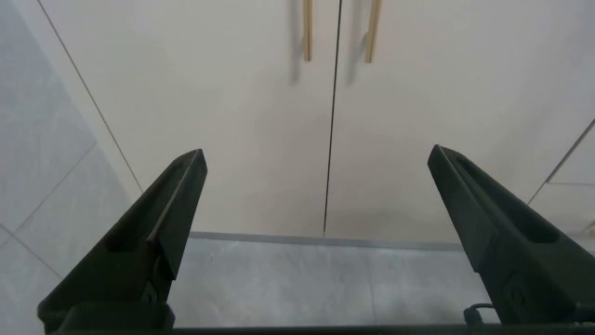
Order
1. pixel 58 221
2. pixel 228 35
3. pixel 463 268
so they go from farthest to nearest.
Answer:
pixel 463 268 > pixel 58 221 > pixel 228 35

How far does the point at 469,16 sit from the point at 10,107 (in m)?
0.608

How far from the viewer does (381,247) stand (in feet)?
2.582

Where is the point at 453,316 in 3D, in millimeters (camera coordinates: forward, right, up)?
(677, 356, -339)

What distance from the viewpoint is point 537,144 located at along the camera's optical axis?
0.499 meters

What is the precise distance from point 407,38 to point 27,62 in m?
0.525

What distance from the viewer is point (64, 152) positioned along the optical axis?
48.1 centimetres

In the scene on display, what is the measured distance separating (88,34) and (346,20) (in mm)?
355

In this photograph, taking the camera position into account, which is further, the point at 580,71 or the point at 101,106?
the point at 101,106

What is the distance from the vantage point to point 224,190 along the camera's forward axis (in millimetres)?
613

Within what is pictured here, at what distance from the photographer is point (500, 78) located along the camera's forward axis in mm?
424

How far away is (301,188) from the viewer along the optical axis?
1.962 feet

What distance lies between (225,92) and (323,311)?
1.741 feet

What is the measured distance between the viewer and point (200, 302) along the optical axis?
27.94 inches

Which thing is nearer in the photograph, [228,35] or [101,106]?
[228,35]

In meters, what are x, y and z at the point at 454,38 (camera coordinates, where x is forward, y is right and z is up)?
(0.389, 0.204, 0.169)

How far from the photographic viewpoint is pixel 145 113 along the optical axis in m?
0.499

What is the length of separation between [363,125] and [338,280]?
0.424m

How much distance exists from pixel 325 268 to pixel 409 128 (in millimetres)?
428

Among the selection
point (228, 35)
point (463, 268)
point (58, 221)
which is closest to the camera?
point (228, 35)

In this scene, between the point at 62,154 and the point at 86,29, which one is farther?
the point at 62,154

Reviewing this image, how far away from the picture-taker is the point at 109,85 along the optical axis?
0.466 m

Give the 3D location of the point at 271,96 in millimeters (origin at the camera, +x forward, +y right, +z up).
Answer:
(462, -39, 111)
